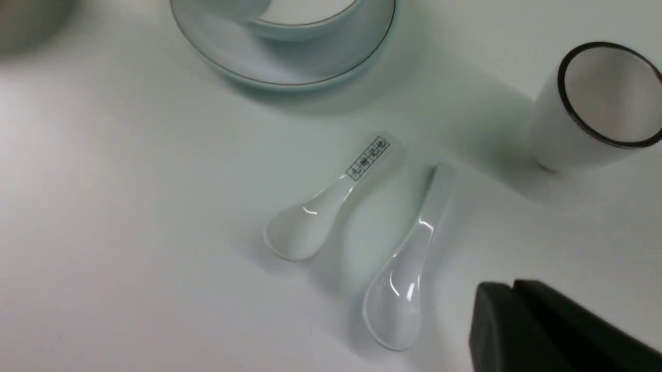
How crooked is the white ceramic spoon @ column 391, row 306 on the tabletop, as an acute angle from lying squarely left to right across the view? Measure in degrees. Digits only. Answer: 72
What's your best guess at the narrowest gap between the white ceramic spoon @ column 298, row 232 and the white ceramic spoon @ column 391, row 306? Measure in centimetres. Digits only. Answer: 2.9
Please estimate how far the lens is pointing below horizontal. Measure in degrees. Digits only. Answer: 68
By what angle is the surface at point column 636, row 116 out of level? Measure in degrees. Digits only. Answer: 40
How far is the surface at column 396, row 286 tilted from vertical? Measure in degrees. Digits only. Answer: 90
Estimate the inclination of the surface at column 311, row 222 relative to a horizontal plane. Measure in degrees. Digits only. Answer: 9
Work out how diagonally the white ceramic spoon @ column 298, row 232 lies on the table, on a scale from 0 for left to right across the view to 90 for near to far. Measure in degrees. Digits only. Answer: 47
